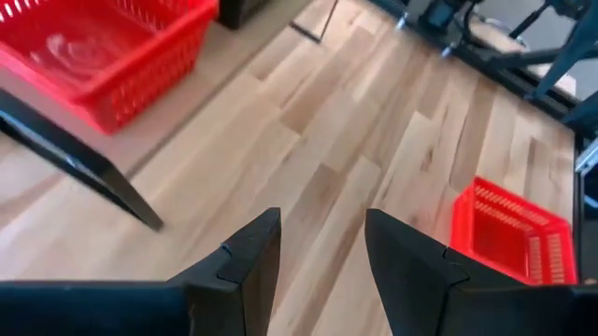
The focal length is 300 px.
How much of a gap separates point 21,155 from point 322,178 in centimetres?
33.9

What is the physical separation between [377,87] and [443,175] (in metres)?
0.181

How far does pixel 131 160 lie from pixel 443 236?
1.294ft

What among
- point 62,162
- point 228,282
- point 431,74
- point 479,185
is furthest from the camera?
point 431,74

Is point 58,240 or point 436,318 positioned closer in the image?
point 436,318

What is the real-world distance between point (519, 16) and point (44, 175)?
77.7cm

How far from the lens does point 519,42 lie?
637 millimetres

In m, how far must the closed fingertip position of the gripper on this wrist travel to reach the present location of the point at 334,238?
0.274

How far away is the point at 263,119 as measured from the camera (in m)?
0.422

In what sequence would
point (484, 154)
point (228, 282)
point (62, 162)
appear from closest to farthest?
point (228, 282) < point (62, 162) < point (484, 154)

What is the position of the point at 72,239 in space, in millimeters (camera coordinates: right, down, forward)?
(-228, 68, 298)

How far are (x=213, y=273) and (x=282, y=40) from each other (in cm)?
50.1

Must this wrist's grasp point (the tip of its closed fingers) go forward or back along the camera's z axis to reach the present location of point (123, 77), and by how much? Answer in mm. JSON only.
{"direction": "forward", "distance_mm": 52}

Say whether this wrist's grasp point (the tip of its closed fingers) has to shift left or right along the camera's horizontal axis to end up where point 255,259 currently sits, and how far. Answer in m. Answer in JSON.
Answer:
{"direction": "left", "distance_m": 0.020}

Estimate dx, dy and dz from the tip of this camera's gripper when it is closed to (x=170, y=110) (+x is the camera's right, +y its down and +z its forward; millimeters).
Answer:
(-107, -64, 113)

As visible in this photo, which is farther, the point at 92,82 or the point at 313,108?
the point at 313,108

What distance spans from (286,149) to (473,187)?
25.7 centimetres

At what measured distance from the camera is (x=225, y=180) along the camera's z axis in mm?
369

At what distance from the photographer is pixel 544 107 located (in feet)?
2.034

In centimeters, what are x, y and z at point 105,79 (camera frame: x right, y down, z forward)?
(-9.7, -4.5, 14.9)

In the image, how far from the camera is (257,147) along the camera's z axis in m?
0.400

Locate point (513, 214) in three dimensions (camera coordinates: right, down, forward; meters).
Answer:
(0.310, 0.063, 0.437)

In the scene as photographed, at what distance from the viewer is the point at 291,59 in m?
0.489

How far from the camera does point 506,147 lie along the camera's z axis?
543 millimetres

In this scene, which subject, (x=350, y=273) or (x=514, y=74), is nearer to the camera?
(x=350, y=273)

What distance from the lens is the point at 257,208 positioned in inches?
14.34

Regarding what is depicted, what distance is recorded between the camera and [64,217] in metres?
0.304
